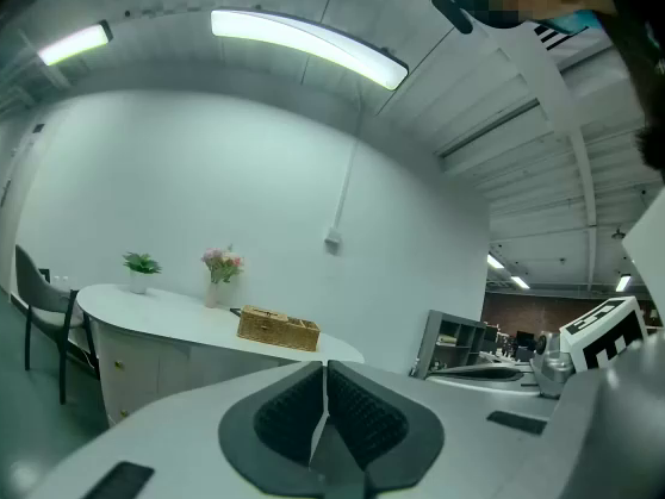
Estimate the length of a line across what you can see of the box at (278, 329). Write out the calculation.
True size ~ 31.4 cm
Edges: (240, 321), (319, 338)
Size in pixels = sqrt((319 - 240)**2 + (338 - 321)**2) = 81 px
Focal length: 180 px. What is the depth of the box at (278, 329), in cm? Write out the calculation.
Distance = focal length * true size / size in pixels = 180 * 31.4 / 81 = 69.8 cm
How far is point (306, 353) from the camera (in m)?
0.663
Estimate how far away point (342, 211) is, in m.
1.254
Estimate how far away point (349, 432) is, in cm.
7.5
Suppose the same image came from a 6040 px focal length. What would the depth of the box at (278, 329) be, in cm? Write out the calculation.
Distance = focal length * true size / size in pixels = 6040 * 31.4 / 81 = 2341.4 cm
